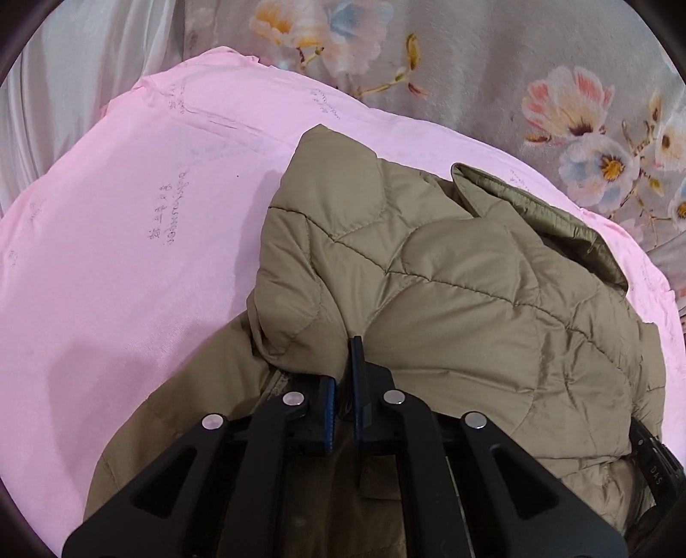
ok so point (541, 235) and point (150, 364), which one is further away from the camera in this shot
Reply in plain English.
Answer:
The farther one is point (541, 235).
Point (544, 207) — depth? Reply in plain English.
Answer:
It's roughly 21.0 centimeters from the lens.
Find the distance between point (475, 274) and the camera. Reply in plain English.
Answer:
Around 14.0 centimeters.
What's the distance to point (424, 202) from the camera position? Reply in plain English.
Answer:
The camera is 17.3 centimeters from point (424, 202).
Range to point (494, 89)? Reply in plain English.
Answer:
31.1 centimeters from the camera.
